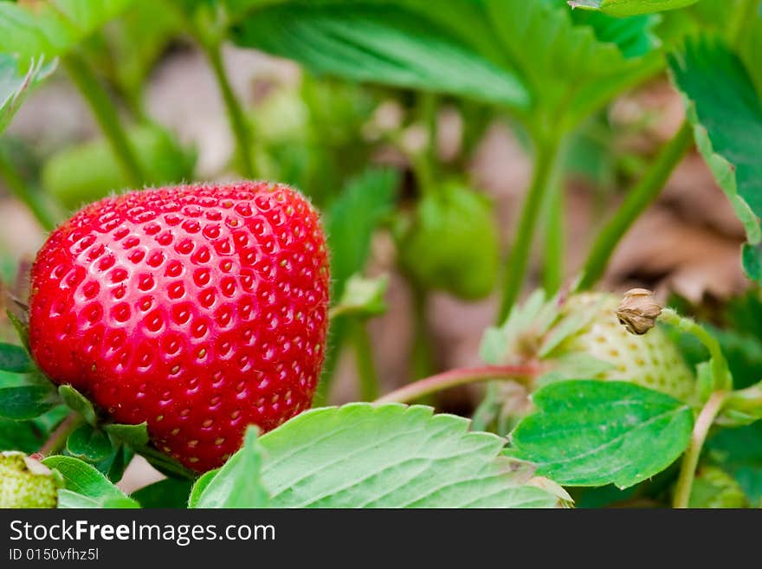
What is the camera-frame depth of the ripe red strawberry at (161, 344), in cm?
27.4
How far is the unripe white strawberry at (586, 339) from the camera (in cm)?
29.9
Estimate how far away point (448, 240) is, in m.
0.445
